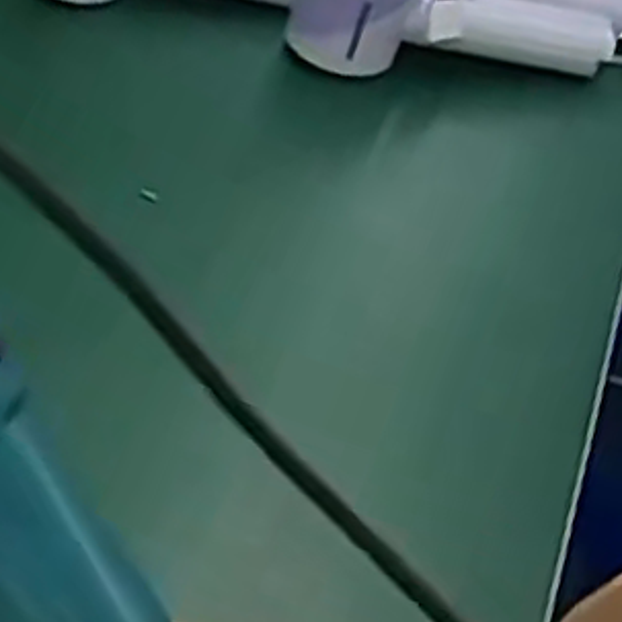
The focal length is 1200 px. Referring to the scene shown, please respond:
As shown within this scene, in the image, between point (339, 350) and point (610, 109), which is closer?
point (610, 109)

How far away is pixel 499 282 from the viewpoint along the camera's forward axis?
2.601 ft

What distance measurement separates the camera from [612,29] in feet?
2.327

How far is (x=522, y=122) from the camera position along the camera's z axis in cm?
69.6

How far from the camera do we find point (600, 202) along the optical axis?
0.741 metres

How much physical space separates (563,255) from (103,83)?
0.304m

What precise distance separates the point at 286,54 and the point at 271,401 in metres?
0.288

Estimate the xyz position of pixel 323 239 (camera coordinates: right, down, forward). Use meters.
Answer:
(0.007, -0.046, 0.774)

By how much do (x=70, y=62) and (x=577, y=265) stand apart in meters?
0.340

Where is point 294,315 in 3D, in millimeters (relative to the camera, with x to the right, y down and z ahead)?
(-12, 3, 825)

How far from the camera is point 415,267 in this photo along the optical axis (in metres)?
0.791

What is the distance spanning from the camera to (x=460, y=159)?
71.6 cm

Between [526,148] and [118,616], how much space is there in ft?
1.748

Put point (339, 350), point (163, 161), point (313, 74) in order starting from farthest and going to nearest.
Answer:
point (339, 350), point (163, 161), point (313, 74)

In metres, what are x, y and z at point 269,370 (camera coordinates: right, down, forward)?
(-0.030, 0.042, 0.858)

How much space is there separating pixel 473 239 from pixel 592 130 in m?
0.101

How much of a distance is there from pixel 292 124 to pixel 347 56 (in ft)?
0.202

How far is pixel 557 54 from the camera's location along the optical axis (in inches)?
27.74

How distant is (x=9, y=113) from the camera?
75.2 cm

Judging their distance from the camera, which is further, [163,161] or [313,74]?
[163,161]

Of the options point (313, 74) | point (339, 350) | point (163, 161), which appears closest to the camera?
point (313, 74)

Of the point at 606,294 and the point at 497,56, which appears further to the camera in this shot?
the point at 606,294

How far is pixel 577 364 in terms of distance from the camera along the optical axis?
2.797 ft
